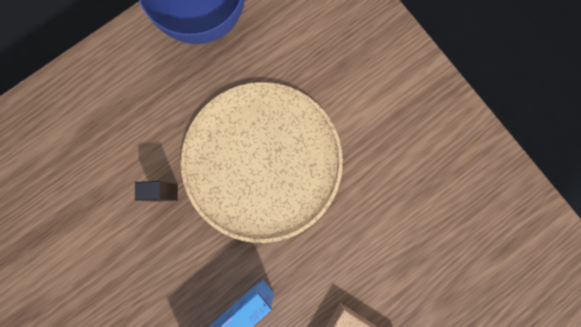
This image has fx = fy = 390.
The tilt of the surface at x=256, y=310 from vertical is 90°.
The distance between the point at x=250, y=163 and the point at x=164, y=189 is 7.9 centimeters.
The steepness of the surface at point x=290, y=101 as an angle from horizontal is 22°.
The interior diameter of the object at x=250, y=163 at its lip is 13.9 centimeters.
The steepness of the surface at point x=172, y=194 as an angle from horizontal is 90°.
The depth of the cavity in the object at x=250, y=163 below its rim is 0.8 centimeters.
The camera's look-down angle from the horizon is 83°.
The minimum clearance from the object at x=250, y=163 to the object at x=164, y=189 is 0.8 centimeters.
